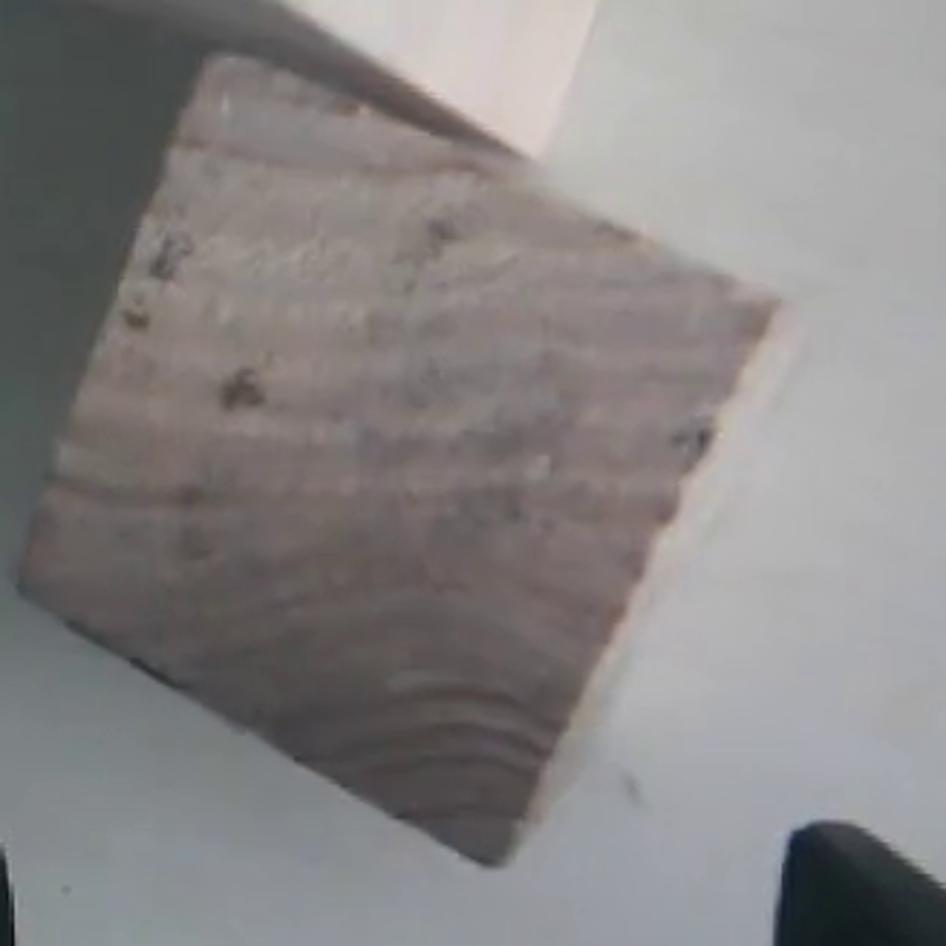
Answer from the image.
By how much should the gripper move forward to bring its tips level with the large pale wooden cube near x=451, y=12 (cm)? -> 2 centimetres along the approach axis.
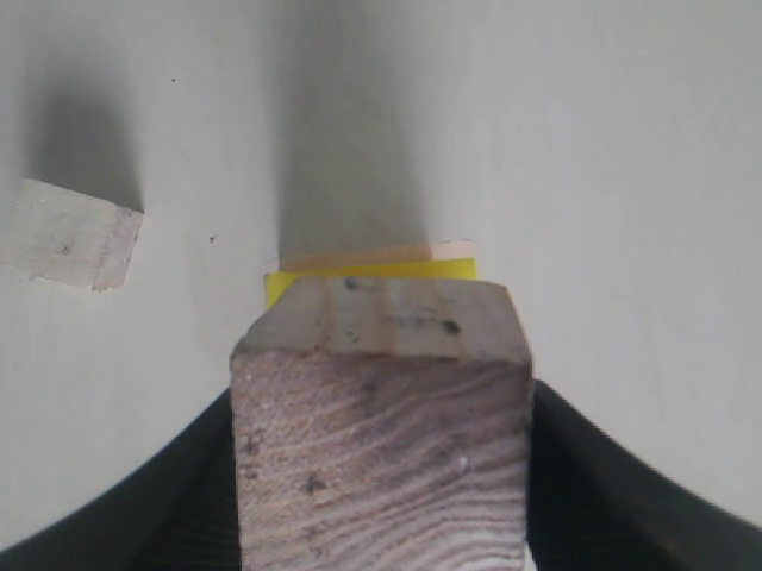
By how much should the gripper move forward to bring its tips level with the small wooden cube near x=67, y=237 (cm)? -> 14 centimetres along the approach axis.
